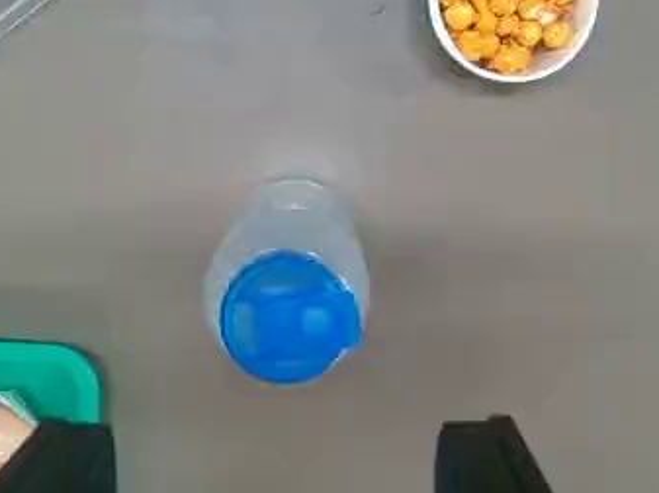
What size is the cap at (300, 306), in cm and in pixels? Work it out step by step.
Physical size: about 6.3 cm
Opposite edges: (241, 366), (333, 273)
Size in pixels = sqrt((333 - 241)^2 + (366 - 273)^2) = 131 px
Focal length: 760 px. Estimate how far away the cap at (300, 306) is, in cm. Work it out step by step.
Depth = focal length * physical size / size in pixels = 760 * 6.3 / 131 = 36.5 cm
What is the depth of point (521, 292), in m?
0.614
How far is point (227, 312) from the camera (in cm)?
36.1
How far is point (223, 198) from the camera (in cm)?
59.7
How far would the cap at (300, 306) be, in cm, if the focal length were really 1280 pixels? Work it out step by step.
Depth = focal length * physical size / size in pixels = 1280 * 6.3 / 131 = 61.6 cm
